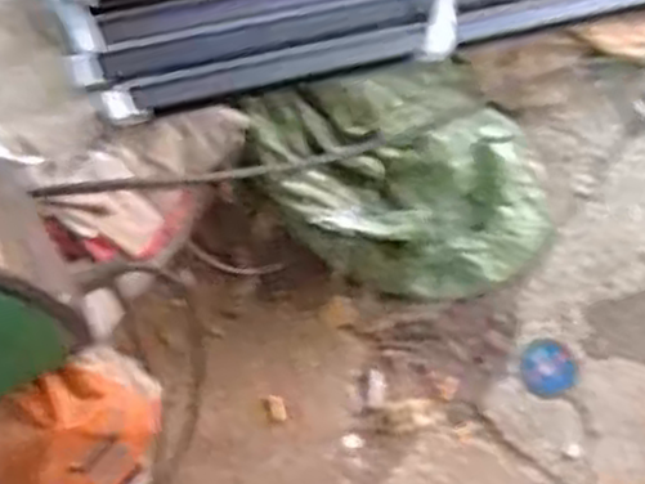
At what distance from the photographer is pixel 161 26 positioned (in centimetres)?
131.0

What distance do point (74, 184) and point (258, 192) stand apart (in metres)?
0.286

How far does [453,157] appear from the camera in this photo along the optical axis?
1.485 metres

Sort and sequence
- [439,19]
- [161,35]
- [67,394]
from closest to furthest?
1. [67,394]
2. [161,35]
3. [439,19]

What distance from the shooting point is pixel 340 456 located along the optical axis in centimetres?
143.3

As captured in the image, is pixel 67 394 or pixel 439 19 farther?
pixel 439 19

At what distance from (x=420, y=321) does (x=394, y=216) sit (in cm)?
15.6

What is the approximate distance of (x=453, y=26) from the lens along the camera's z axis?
4.866 ft

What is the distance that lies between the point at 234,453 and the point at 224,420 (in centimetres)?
4.9

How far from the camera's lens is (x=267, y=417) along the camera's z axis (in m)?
1.449

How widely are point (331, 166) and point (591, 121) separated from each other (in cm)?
45.2

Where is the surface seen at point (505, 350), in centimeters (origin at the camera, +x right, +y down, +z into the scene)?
(26.3, 15.6, 147.8)

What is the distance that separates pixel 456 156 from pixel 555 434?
41.4cm

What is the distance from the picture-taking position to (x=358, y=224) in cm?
147.2

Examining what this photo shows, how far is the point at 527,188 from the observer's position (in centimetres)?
154.6

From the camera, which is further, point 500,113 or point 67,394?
point 500,113

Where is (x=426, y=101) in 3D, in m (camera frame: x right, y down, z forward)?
(0.155, -0.210, 1.513)

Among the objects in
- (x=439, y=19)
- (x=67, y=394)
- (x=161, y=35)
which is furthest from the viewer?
(x=439, y=19)

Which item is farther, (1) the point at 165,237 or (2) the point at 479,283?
(2) the point at 479,283

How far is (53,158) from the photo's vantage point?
4.095 feet

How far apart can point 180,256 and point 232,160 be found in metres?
0.197

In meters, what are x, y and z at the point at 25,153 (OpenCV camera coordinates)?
(-0.362, -0.108, 1.242)

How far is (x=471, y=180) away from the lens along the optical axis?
149.5cm
